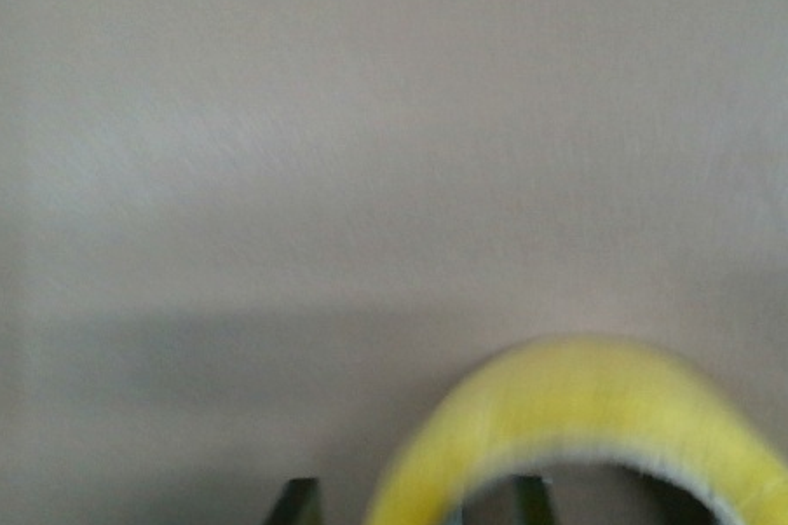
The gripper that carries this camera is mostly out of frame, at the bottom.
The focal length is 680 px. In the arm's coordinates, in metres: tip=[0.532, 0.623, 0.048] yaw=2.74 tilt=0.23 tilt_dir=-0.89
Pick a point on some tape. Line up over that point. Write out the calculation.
Tape: at (579, 398)
Where the gripper would land: (416, 508)
Gap right in the image ≈ 0.040 m
Gap up in the image ≈ 0.029 m
Image right, in the arm's axes = (cos(yaw), sin(yaw)) = (cos(2.74), sin(2.74)) = (-0.920, 0.391)
Image up, in the arm's axes = (-sin(yaw), cos(yaw)) = (-0.391, -0.920)
Move = gap right * image right + gap up * image up = 0.040 * (-0.920, 0.391) + 0.029 * (-0.391, -0.920) = (-0.048, -0.011) m
New position = tip + move = (0.532, 0.623) + (-0.048, -0.011) = (0.484, 0.612) m
Length of the move = sqrt((-0.048)^2 + (-0.011)^2) = 0.049 m
Already lined up (within 0.02 m)? 0.049 >= 0.02, so no
